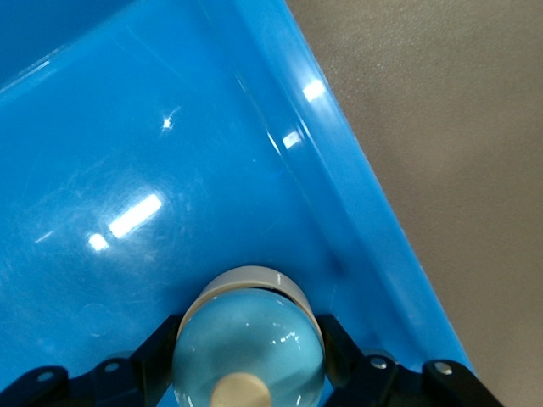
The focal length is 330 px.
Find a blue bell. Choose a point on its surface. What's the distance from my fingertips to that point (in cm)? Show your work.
Where the fingertips would meet: at (251, 324), depth ≈ 16.4 cm
Blue bell: at (247, 348), depth ≈ 11.1 cm
Forward = object depth − fingertip depth = 11.1 − 16.4 = -5.3 cm
Right of the fingertips ≈ 0.2 cm
Down from the fingertips ≈ -1.1 cm
Total distance = √(forward² + right² + down²) = √((-5.3)² + 0.2² + (-1.1)²) = 5.4 cm
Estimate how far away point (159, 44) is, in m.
0.14
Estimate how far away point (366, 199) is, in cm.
11.3
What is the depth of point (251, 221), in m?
0.14
